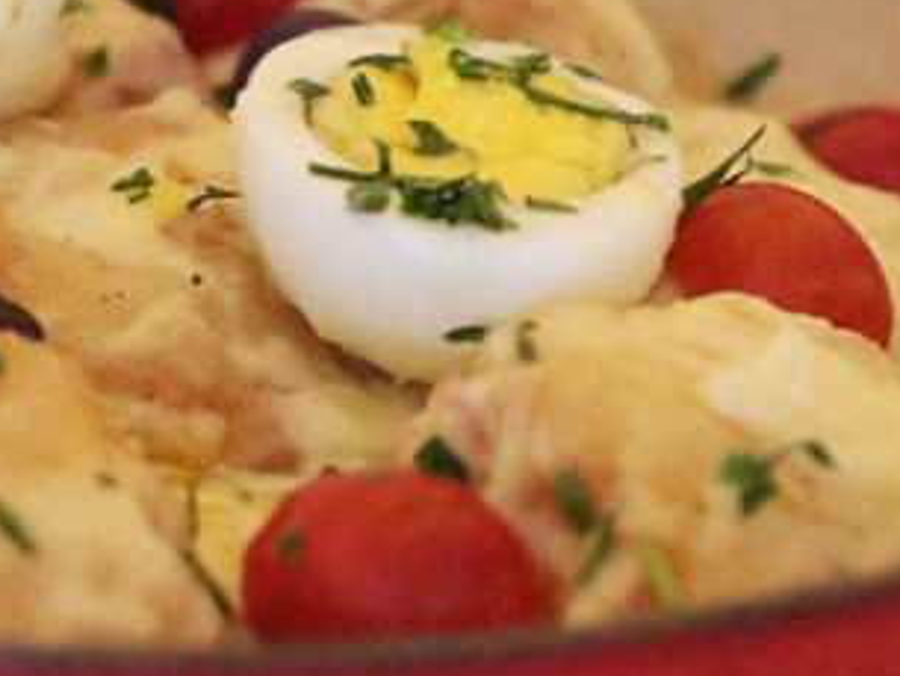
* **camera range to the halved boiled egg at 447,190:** 44 cm
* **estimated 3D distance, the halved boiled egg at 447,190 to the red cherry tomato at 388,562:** 7 cm
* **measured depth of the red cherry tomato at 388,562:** 37 cm
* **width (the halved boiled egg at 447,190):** 5 cm
